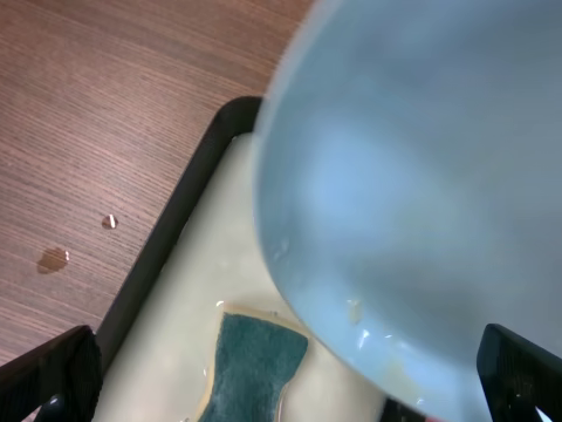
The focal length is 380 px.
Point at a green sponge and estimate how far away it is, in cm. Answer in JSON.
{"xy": [261, 345], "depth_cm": 24.7}
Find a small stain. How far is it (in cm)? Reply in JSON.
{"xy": [56, 257], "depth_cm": 24.4}
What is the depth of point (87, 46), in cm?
27.6
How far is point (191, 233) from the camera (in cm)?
25.6
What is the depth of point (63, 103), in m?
0.265
